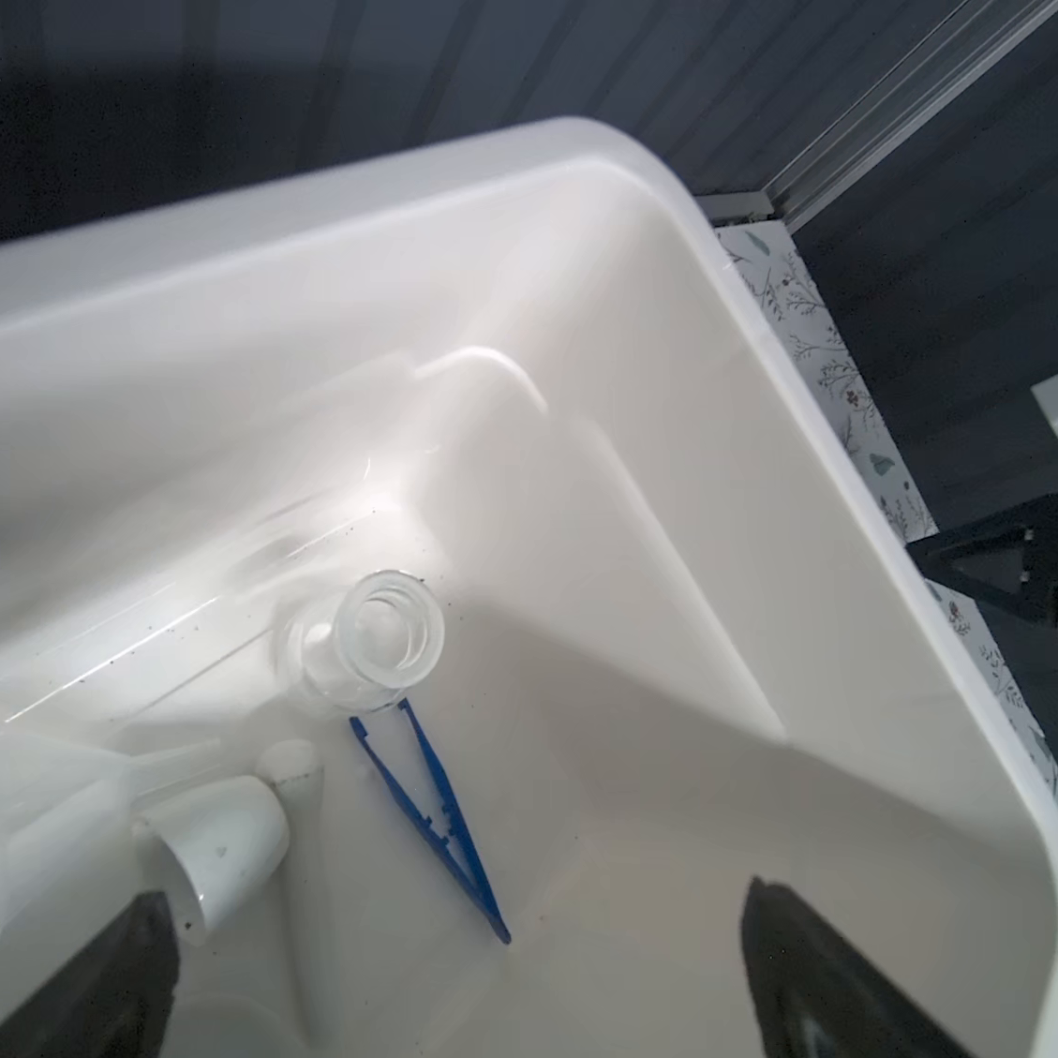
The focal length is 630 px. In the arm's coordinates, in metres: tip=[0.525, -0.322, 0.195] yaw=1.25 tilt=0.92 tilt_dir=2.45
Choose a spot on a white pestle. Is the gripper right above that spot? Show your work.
White pestle: pixel (302, 877)
Going straight down, the gripper lands at: (276, 873)
Offset right in the image ≈ 0.015 m
Offset up in the image ≈ -0.003 m
Image right, in the arm's axes = (cos(yaw), sin(yaw)) = (cos(1.25), sin(1.25)) = (0.315, 0.949)
Image up, in the arm's axes = (-sin(yaw), cos(yaw)) = (-0.949, 0.315)
Move = offset right × image right + offset up × image up = 0.015 × (0.315, 0.949) + (-0.003) × (-0.949, 0.315) = (0.008, 0.013) m
Goal = tip + move = (0.525, -0.322) + (0.008, 0.013) = (0.533, -0.309) m
Length of the move = √(0.008² + 0.013²) = 0.015 m
Lined up (within 0.02 m)? 0.015 < 0.02, so yes
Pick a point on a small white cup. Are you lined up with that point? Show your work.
Small white cup: pixel (227, 846)
Going straight down, the gripper lands at: (276, 873)
Offset right in the image ≈ -0.019 m
Offset up in the image ≈ 0.009 m
Image right, in the arm's axes = (cos(yaw), sin(yaw)) = (cos(1.25), sin(1.25)) = (0.315, 0.949)
Image up, in the arm's axes = (-sin(yaw), cos(yaw)) = (-0.949, 0.315)
Move = offset right × image right + offset up × image up = -0.019 × (0.315, 0.949) + 0.009 × (-0.949, 0.315) = (-0.015, -0.015) m
Goal = tip + move = (0.525, -0.322) + (-0.015, -0.015) = (0.510, -0.337) m
Length of the move = √((-0.015)² + (-0.015)²) = 0.021 m
Lined up (within 0.02 m)? 0.021 ≥ 0.02, so no
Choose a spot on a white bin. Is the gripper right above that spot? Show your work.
White bin: pixel (827, 467)
Going straight down, the gripper lands at: (276, 873)
Offset right in the image ≈ 0.105 m
Offset up in the image ≈ 0.094 m
Image right, in the arm's axes = (cos(yaw), sin(yaw)) = (cos(1.25), sin(1.25)) = (0.315, 0.949)
Image up, in the arm's axes = (-sin(yaw), cos(yaw)) = (-0.949, 0.315)
Move = offset right × image right + offset up × image up = 0.105 × (0.315, 0.949) + 0.094 × (-0.949, 0.315) = (-0.056, 0.129) m
Goal = tip + move = (0.525, -0.322) + (-0.056, 0.129) = (0.469, -0.193) m
Length of the move = √((-0.056)² + 0.129²) = 0.141 m
Lined up (within 0.02 m)? 0.141 ≥ 0.02, so no
